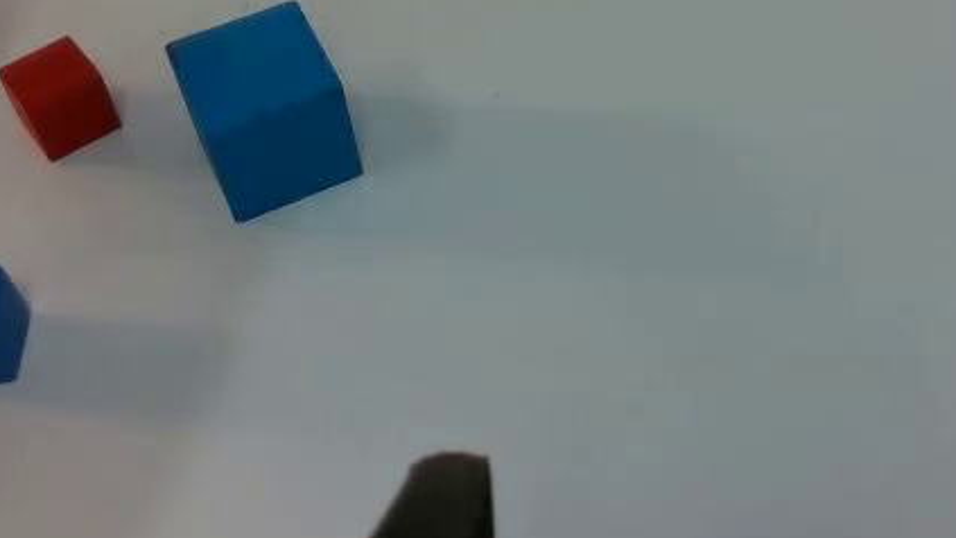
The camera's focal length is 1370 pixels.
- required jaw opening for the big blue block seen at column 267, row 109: 5.0 cm
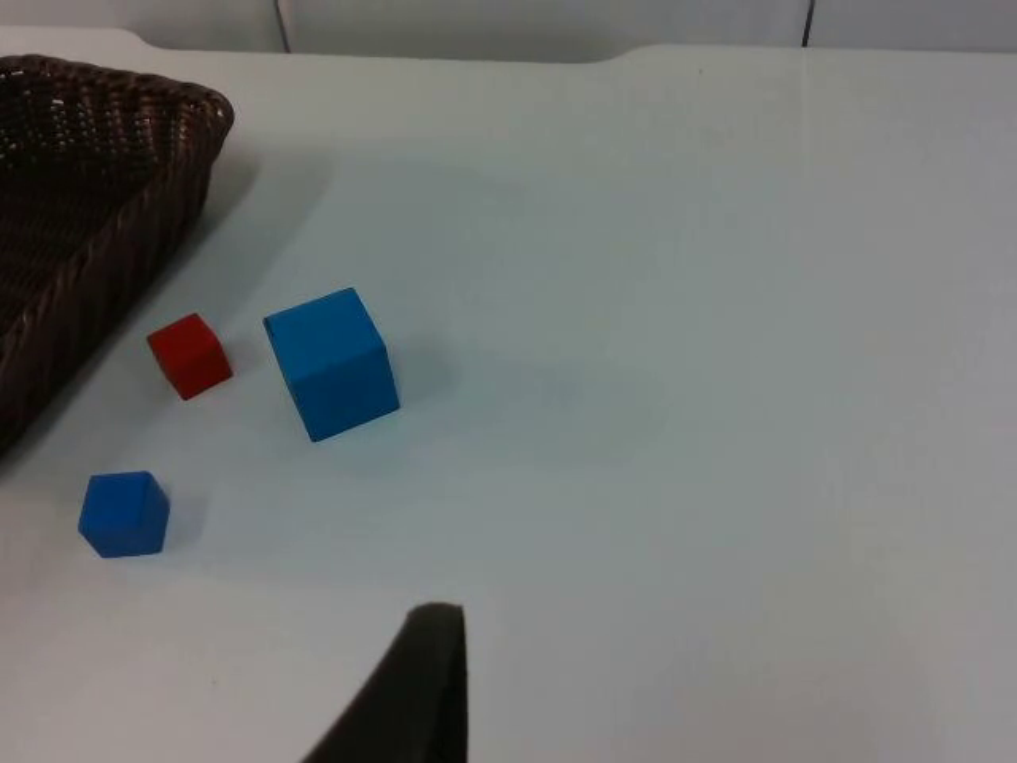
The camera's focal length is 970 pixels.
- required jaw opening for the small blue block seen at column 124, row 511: 3.9 cm
